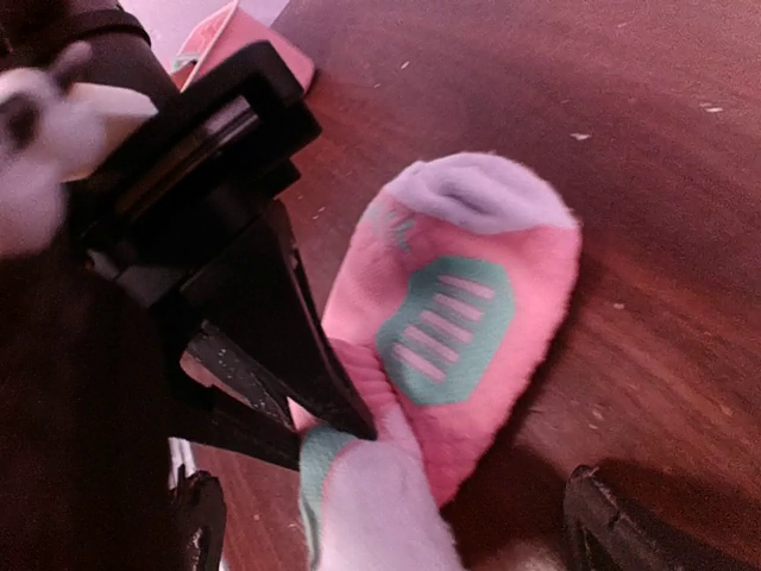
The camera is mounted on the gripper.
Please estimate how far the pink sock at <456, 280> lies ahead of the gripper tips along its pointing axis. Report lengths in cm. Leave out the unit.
4.5

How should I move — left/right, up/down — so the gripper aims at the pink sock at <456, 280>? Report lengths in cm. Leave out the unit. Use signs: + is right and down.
(1.8, -4.1)

